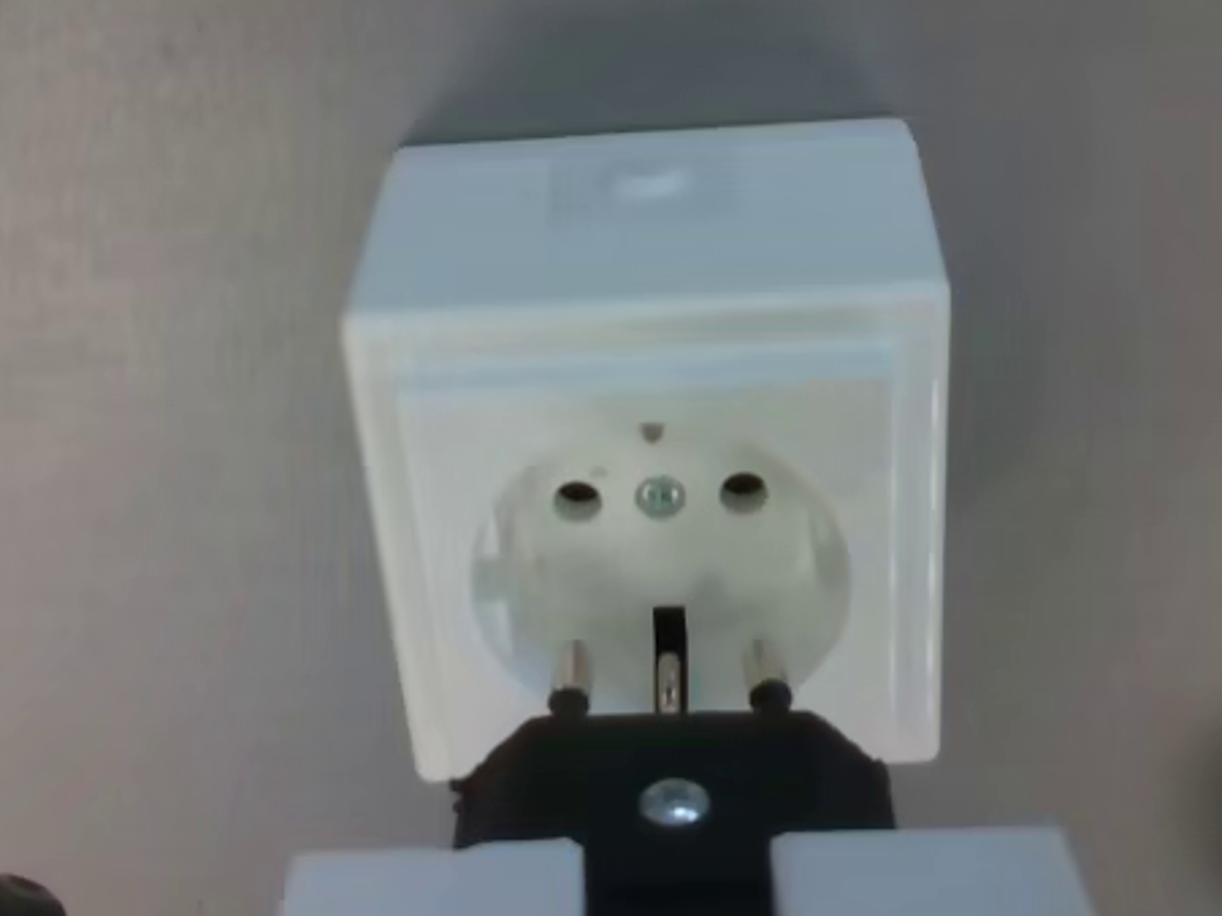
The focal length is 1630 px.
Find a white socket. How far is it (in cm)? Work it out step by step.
Pixel: (694, 313)
Edge pixels: (363, 461), (942, 438)
Apparent size = √((942 − 363)² + (461 − 438)²) = 579 px
Physical size ≈ 5.9 cm
Depth = focal length × physical size ÷ apparent size = 1630 × 5.9 ÷ 579 = 16.6 cm
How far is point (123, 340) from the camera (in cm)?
21.6
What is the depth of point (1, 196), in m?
0.21
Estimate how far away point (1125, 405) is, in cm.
21.6
